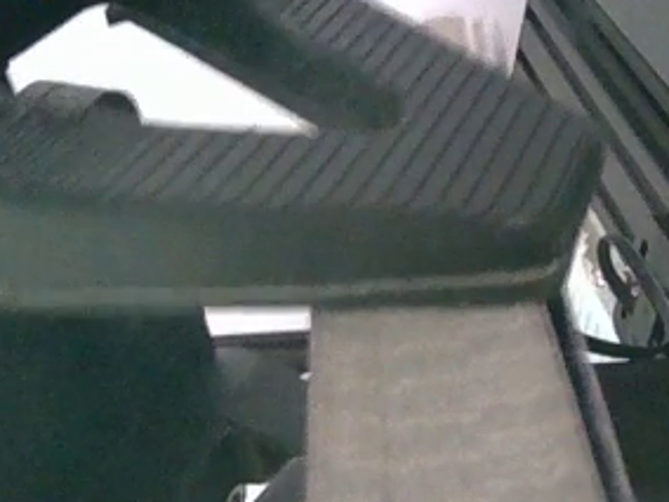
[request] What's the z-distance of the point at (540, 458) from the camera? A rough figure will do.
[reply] 6 cm
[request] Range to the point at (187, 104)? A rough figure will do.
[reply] 57 cm
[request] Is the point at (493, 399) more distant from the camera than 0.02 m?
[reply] Yes
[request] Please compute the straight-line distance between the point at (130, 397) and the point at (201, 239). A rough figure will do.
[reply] 9 cm
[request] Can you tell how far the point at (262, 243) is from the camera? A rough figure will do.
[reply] 7 cm
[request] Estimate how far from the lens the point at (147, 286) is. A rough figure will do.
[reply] 7 cm
